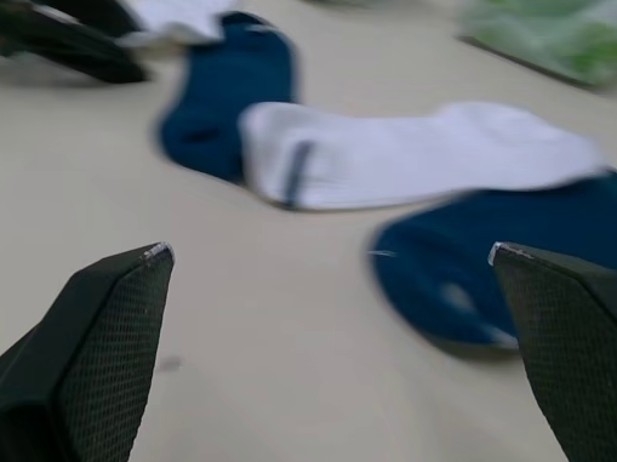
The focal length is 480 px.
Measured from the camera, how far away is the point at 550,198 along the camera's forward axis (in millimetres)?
259

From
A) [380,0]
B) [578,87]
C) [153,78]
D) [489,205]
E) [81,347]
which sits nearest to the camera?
[81,347]

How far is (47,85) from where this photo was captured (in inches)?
10.75

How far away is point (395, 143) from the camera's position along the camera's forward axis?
27.7 cm

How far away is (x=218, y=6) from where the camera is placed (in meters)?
0.405

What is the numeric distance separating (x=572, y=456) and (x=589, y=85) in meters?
0.421

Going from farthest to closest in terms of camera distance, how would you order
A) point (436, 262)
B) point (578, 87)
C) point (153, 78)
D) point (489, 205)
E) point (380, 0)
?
point (380, 0), point (578, 87), point (153, 78), point (489, 205), point (436, 262)

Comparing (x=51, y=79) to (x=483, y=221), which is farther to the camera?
(x=51, y=79)

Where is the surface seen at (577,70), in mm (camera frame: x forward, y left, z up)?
(393, -224, 133)

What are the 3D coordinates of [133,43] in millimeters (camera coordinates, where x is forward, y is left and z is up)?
(312, 119, 127)

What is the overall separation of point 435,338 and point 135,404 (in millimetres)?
132

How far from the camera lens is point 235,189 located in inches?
9.08

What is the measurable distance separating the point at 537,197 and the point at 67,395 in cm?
25.5

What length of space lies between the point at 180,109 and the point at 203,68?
0.206ft

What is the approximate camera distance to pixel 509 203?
250 millimetres

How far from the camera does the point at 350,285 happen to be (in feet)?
0.649

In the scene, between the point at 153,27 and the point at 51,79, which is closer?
the point at 51,79

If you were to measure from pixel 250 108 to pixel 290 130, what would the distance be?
0.038m

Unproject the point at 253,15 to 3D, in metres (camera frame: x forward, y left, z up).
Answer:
(0.372, 0.044, 0.173)

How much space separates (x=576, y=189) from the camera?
26.8 centimetres

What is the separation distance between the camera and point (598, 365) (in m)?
0.071

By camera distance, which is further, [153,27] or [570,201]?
[153,27]

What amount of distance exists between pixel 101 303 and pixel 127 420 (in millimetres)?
21
